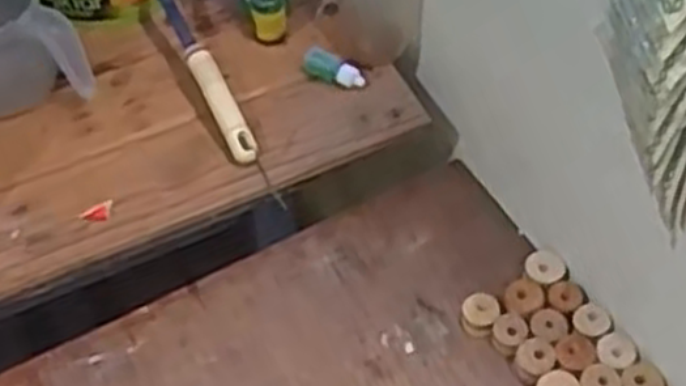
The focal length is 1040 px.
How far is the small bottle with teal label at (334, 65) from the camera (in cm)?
91.5
